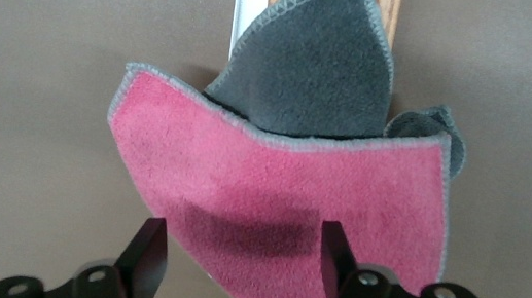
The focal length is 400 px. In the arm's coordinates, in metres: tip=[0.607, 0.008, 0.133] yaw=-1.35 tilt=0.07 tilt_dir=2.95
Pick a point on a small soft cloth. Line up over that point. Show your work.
Small soft cloth: pixel (246, 163)
Going straight down, the gripper lands at: (244, 247)
Gap right in the picture ≈ 0.002 m
Gap up in the picture ≈ 0.035 m
Picture right, in the arm's axes = (cos(yaw), sin(yaw)) = (cos(-1.35), sin(-1.35)) = (0.219, -0.976)
Picture up, in the arm's axes = (-sin(yaw), cos(yaw)) = (0.976, 0.219)
Move = gap right × picture right + gap up × picture up = 0.002 × (0.219, -0.976) + 0.035 × (0.976, 0.219) = (0.035, 0.006) m
Target = tip + move = (0.607, 0.008) + (0.035, 0.006) = (0.642, 0.014) m
Distance to move = √(0.035² + 0.006²) = 0.036 m
Lined up to begin with (within 0.02 m)? 0.036 ≥ 0.02, so no
